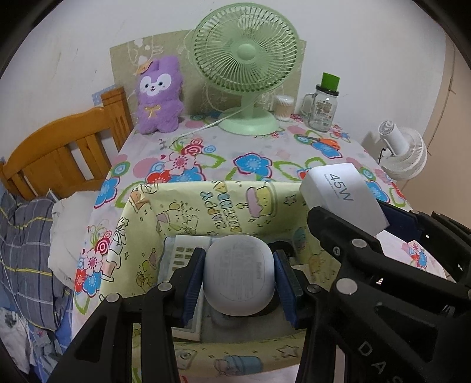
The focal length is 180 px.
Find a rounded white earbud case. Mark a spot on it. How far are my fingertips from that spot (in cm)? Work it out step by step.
Where the fingertips would meet: at (236, 253), depth ≈ 13.1 cm
Rounded white earbud case: at (239, 265), depth ≈ 10.2 cm
Ahead = object depth - fingertip depth = 10.2 - 13.1 = -2.9 cm
Right of the fingertips ≈ 0.2 cm
Down from the fingertips ≈ 0.0 cm
Total distance = √(ahead² + right² + down²) = √((-2.9)² + 0.2² + 0.0²) = 2.9 cm
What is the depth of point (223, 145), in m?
0.391
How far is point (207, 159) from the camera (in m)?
0.353
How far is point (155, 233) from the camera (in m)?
0.190
